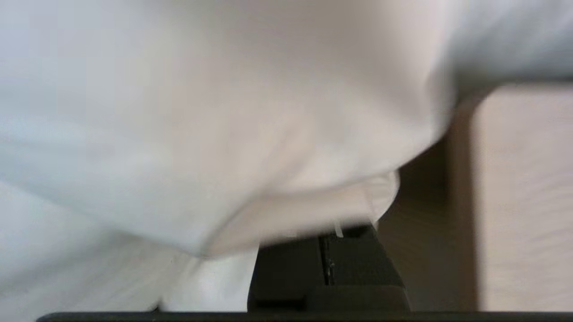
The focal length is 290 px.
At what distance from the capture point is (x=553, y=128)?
17.3 cm

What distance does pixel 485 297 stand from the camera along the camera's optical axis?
16.0 centimetres

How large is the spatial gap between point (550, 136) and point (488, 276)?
0.302 feet

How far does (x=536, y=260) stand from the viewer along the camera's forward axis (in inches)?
6.56

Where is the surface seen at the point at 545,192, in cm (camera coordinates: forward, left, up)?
(17.0, -15.1, -1.8)

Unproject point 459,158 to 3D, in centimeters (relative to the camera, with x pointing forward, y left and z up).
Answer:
(16.6, -9.8, 0.2)

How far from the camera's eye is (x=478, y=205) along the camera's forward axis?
0.16 m

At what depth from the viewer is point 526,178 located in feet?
0.55

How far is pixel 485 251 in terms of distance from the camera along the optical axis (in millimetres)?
161

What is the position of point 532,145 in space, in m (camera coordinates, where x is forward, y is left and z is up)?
(0.170, -0.143, 0.010)

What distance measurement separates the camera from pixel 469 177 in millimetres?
163

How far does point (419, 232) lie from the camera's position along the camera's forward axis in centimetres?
41.0

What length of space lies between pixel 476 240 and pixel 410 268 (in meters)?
0.28

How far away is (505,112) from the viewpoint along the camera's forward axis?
16.7 cm
